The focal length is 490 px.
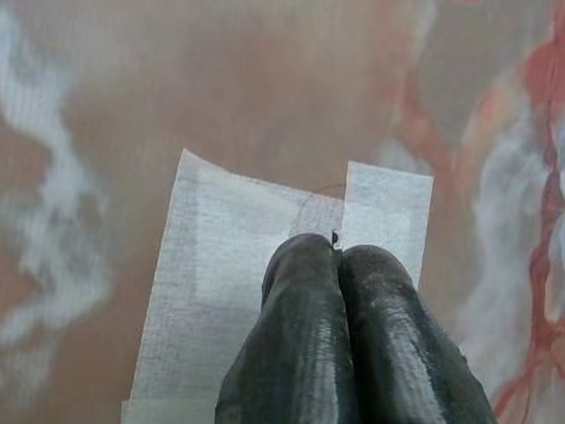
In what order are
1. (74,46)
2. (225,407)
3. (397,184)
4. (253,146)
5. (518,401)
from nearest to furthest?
1. (225,407)
2. (74,46)
3. (253,146)
4. (397,184)
5. (518,401)

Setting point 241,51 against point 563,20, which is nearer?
point 241,51

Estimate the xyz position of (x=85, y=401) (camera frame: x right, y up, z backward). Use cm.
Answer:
(-4.4, -4.2, -10.6)

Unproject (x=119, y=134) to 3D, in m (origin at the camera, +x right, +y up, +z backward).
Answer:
(-0.034, 0.016, -0.104)

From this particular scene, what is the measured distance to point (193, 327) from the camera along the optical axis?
0.115m

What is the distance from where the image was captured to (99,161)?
4.03 inches

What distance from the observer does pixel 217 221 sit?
11.6cm

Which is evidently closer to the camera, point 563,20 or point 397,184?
point 397,184

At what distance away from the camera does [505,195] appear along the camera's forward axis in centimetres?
16.3

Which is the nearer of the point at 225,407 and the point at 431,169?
the point at 225,407

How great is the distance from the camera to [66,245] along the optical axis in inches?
3.99

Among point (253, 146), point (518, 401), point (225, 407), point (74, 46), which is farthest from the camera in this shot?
point (518, 401)

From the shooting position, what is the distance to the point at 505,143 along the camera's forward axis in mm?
159

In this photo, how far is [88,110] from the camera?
0.330 ft

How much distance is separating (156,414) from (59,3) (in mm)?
91

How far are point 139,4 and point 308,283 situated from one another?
0.069 m

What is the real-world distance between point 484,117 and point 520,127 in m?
0.017

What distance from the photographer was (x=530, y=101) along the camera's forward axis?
16.1 centimetres

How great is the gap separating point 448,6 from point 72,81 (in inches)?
4.10

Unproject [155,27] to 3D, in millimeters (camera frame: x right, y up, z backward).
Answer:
(-27, 39, -104)

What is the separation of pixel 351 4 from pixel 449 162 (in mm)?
56

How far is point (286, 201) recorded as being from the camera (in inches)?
4.92

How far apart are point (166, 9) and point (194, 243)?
2.02 inches
